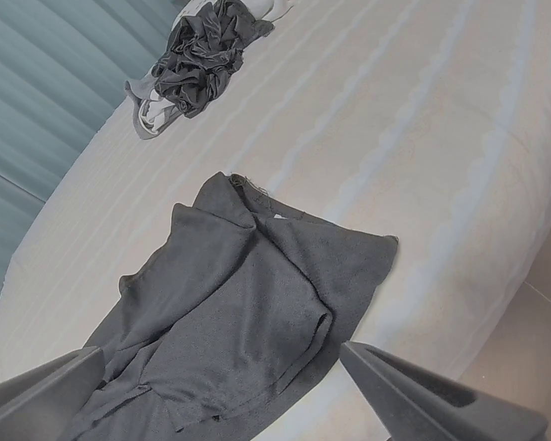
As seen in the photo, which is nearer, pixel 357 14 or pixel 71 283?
pixel 357 14

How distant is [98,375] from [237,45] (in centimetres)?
60.2

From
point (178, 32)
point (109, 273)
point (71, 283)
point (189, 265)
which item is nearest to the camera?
point (189, 265)

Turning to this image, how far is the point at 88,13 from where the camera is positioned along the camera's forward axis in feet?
3.14

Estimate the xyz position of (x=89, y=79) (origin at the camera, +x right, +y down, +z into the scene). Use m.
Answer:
(-1.042, -0.846, 1.143)

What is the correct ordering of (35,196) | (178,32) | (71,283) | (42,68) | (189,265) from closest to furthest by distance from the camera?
(189,265) → (71,283) → (178,32) → (42,68) → (35,196)

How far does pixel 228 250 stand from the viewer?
0.693ft

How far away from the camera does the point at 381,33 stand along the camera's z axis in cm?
28.3

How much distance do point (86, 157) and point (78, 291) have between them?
33.32 inches

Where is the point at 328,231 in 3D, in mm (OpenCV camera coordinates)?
(36, 8, 180)

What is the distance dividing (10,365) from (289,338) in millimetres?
752

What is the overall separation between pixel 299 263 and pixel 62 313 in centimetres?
44.6

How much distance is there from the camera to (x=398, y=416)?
0.07 metres

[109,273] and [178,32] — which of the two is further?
[178,32]

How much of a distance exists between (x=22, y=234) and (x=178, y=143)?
5.760 ft

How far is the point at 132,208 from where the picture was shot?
15.10 inches

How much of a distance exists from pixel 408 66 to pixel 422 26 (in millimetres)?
83

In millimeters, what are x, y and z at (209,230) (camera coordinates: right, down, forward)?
(-60, 9, 234)

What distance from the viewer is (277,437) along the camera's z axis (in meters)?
0.14

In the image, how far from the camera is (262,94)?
34.7 centimetres

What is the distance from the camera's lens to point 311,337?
6.00 inches

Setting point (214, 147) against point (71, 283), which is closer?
point (214, 147)

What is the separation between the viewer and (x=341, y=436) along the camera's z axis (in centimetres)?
12.6
